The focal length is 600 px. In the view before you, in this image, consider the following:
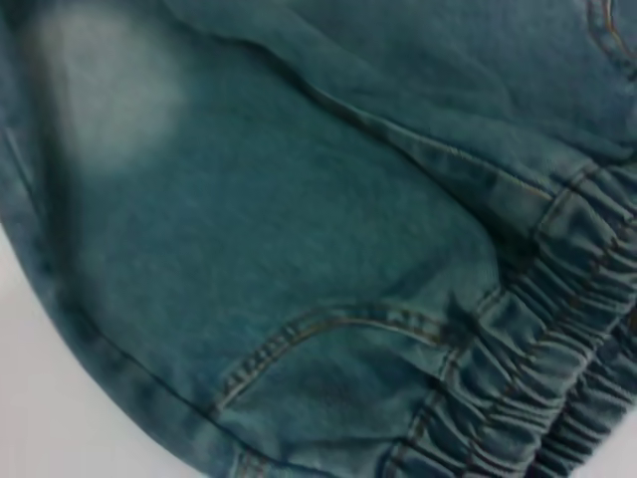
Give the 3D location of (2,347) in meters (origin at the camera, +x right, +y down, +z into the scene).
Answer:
(-0.173, 0.057, 0.326)

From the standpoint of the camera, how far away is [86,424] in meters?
0.297

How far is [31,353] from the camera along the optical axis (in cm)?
32.0

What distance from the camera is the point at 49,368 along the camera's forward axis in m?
0.314

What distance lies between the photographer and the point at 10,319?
33.1 cm

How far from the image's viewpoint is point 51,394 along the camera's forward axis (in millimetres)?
308

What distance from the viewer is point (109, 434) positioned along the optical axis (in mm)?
292

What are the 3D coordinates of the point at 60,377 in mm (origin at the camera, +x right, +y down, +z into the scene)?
(-135, 70, 310)

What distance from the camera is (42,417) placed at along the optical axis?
0.305 metres

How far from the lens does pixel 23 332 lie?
1.068 feet

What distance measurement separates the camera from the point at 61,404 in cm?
30.4

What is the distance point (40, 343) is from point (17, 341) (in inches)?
0.59

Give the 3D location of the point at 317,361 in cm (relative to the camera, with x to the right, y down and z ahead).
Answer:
(-0.4, 5.7, 28.5)
